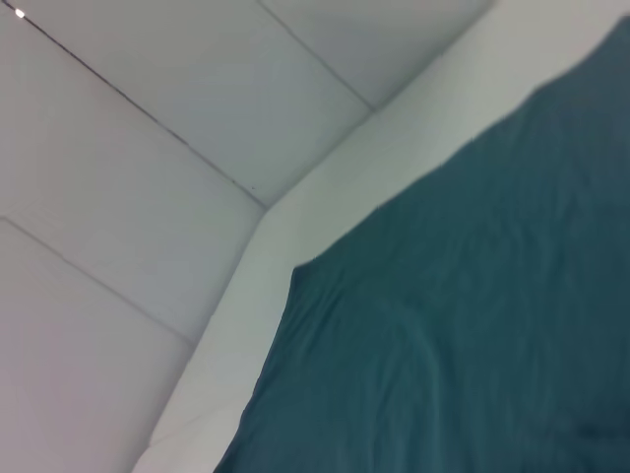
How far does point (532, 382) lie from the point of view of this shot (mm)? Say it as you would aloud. three hundred sixty-seven millimetres
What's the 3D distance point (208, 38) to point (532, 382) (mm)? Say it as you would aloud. nine hundred forty-nine millimetres
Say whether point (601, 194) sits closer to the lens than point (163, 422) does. yes
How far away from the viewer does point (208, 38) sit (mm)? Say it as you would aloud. one thousand one hundred twenty-three millimetres
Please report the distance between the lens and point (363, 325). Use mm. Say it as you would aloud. six hundred eleven millimetres
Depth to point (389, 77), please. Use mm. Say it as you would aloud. one thousand seventy-four millimetres
